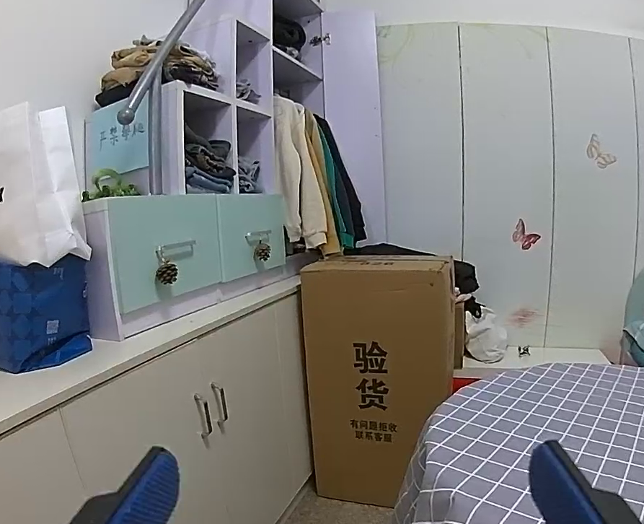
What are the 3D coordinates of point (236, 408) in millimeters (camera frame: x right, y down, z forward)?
(-216, 358, 1049)

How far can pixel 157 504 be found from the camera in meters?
0.093

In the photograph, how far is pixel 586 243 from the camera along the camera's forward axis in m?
1.664

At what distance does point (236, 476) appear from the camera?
1.016m

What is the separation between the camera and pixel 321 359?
53.85 inches

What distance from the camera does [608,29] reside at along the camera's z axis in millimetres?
1499

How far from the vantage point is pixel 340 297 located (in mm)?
1319

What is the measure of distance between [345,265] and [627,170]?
131.8 centimetres

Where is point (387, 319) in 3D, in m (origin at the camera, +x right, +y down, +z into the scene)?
(0.191, 0.166, 1.276)

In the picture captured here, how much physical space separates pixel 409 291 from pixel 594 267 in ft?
3.342

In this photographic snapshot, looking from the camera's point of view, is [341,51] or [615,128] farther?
[341,51]

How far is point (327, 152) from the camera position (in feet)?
5.300

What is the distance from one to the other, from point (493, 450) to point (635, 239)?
162.6 centimetres

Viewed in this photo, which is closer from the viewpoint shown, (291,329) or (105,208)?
(105,208)

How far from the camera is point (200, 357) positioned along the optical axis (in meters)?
0.923

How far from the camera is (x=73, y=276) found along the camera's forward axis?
0.771m

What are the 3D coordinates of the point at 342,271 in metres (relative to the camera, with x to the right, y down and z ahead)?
(0.061, 0.026, 1.304)

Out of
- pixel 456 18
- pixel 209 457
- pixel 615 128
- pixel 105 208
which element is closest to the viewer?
pixel 105 208

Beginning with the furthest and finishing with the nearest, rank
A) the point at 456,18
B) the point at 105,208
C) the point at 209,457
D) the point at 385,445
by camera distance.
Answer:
1. the point at 456,18
2. the point at 385,445
3. the point at 209,457
4. the point at 105,208

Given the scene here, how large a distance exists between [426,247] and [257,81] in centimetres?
100.2

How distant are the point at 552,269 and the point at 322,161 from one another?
107.3 centimetres

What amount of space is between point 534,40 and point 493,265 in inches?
41.64

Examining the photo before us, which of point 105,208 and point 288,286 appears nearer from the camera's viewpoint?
point 105,208
